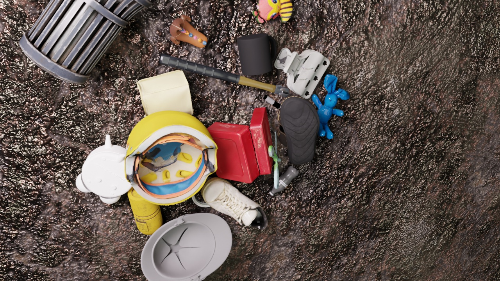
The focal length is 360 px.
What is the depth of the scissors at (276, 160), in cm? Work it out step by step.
Opposite edges: (275, 131), (276, 189)
Real size parallel to the image plane ≈ 15.9 cm
Apparent size = √((276 - 275)² + (189 - 131)²) = 58 px
Depth = focal length × real size / apparent size = 360 × 15.9 / 58 = 98.7 cm
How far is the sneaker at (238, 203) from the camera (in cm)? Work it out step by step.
Opposite edges: (204, 185), (267, 223)
Real size parallel to the image plane ≈ 21.0 cm
Apparent size = √((267 - 204)² + (223 - 185)²) = 74 px
Depth = focal length × real size / apparent size = 360 × 21.0 / 74 = 102.2 cm
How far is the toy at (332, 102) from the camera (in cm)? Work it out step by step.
Opposite edges: (328, 74), (331, 139)
Real size parallel to the image plane ≈ 18.5 cm
Apparent size = √((331 - 328)² + (139 - 74)²) = 65 px
Depth = focal length × real size / apparent size = 360 × 18.5 / 65 = 102.5 cm
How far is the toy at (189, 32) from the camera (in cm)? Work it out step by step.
Opposite edges: (170, 38), (207, 39)
Real size parallel to the image plane ≈ 8.5 cm
Apparent size = √((207 - 170)² + (39 - 38)²) = 37 px
Depth = focal length × real size / apparent size = 360 × 8.5 / 37 = 82.7 cm
